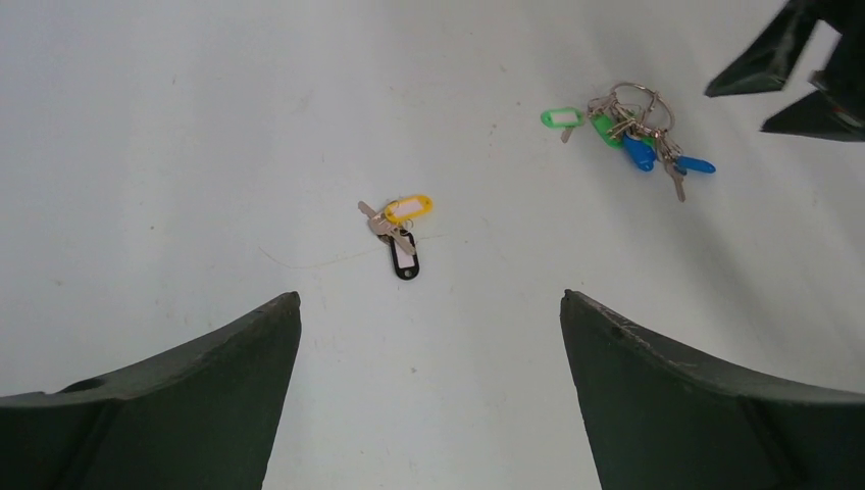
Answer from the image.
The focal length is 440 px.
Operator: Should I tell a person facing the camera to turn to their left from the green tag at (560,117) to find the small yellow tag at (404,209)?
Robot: no
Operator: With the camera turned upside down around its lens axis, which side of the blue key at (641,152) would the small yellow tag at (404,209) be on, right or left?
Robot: right
